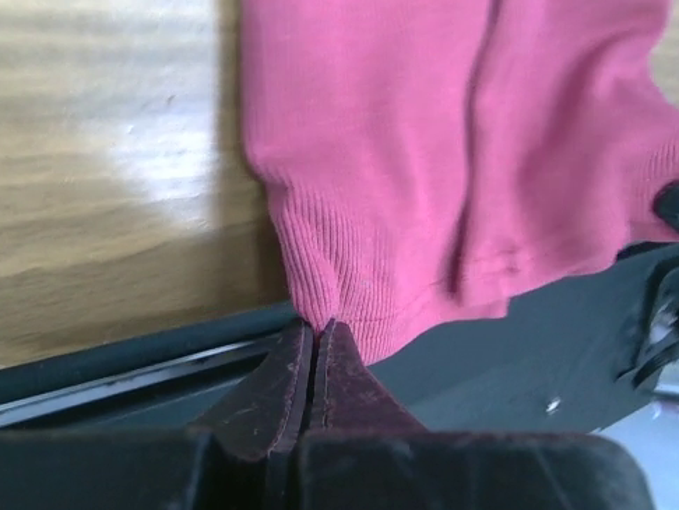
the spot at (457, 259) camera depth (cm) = 18.6
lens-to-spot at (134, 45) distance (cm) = 12.2
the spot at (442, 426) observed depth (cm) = 23.9
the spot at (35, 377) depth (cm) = 13.4
